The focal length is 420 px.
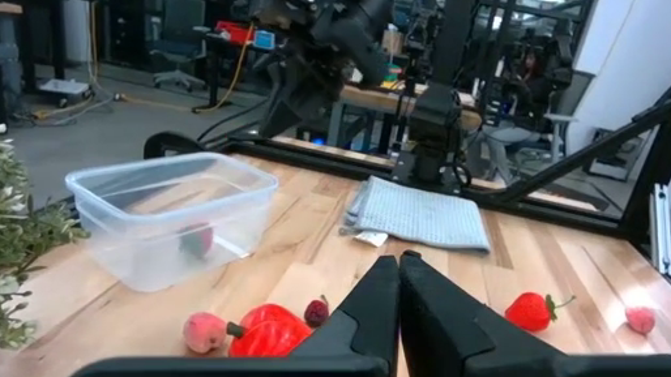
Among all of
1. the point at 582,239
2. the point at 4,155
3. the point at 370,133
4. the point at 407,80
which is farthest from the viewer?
the point at 370,133

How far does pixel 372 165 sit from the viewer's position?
0.84m

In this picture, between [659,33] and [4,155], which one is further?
[659,33]

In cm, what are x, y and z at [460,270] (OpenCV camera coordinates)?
(15.9, 10.5, 52.7)

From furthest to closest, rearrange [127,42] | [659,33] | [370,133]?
[127,42] → [659,33] → [370,133]

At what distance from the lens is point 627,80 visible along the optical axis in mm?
4085

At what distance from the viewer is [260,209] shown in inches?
18.04

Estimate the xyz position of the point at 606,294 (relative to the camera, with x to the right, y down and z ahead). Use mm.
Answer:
(354, 138, 527)

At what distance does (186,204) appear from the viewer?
0.51m

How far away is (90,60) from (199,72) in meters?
1.13

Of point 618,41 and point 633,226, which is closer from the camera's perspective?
point 633,226

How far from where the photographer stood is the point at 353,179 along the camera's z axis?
0.80 metres

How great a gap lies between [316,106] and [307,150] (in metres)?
0.46

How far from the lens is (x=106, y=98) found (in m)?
4.39

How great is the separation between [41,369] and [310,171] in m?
0.55

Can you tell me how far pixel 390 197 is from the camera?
695 millimetres

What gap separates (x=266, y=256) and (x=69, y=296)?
19.1cm

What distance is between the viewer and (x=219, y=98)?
504.7 centimetres

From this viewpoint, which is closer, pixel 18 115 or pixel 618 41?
pixel 18 115

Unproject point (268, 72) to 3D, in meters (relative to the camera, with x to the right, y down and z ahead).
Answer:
(-0.068, -0.118, 0.438)

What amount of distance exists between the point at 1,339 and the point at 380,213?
20.08 inches

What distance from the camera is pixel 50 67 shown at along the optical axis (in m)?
4.31

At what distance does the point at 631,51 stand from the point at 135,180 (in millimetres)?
4907
